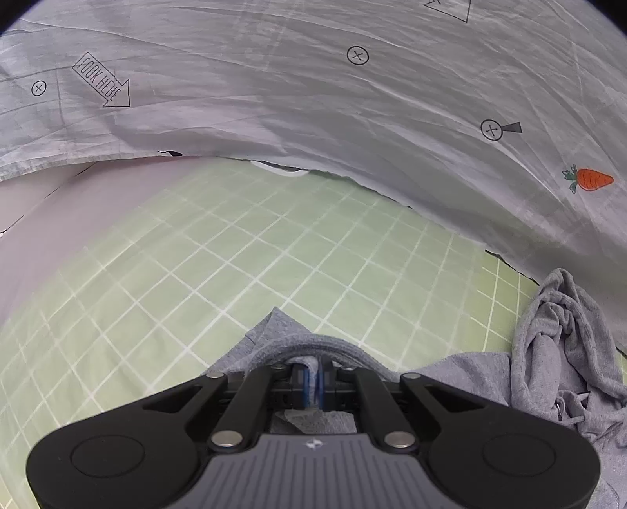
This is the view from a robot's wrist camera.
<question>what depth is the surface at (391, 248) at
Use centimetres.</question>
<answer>Approximately 33.5cm.</answer>
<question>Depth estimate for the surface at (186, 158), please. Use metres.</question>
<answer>Maybe 0.419m.</answer>
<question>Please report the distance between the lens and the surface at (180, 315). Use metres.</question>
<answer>Depth: 0.244m.</answer>
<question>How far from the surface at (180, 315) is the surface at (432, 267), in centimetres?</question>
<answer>About 27.4cm, straight-line.</answer>
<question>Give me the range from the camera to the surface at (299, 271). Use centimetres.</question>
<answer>I'd say 29.5cm.</answer>
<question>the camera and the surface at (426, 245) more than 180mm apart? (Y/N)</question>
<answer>Y</answer>
